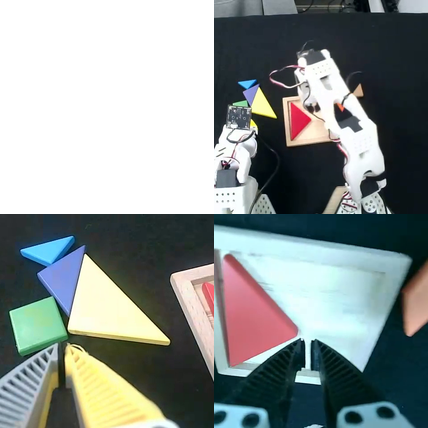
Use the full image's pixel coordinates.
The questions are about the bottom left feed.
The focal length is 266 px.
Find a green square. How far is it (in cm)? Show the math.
Location: (38, 332)
Opposite edges: (14, 334), (61, 317)
Size in pixels = √((61 − 14)² + (334 − 317)²) = 50 px
Actual size ≈ 3.4 cm
Depth = focal length × actual size ÷ size in pixels = 266 × 3.4 ÷ 50 = 18.1 cm
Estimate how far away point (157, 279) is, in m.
0.194
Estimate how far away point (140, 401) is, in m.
0.091
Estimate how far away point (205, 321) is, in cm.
16.7
